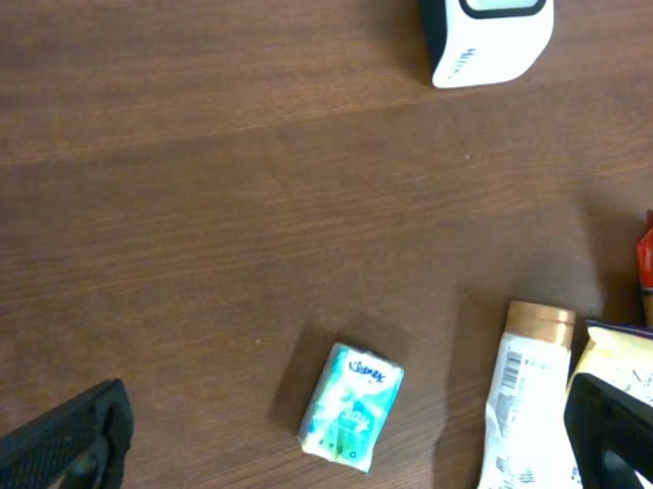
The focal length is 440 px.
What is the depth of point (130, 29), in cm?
34.2
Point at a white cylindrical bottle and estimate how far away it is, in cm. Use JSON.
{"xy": [528, 450], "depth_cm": 32.2}
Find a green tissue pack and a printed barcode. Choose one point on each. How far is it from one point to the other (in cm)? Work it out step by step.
Green tissue pack: at (360, 379), depth ≈ 30.9 cm
Printed barcode: at (511, 364), depth ≈ 33.6 cm
Gap across the image ≈ 11.6 cm
Depth gap = 33.6 − 30.9 = 2.7 cm
Distance = √(gap across the image² + depth gap²) = √(11.6² + 2.7²) = 11.9 cm
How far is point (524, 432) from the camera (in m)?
0.324
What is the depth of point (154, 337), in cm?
31.6
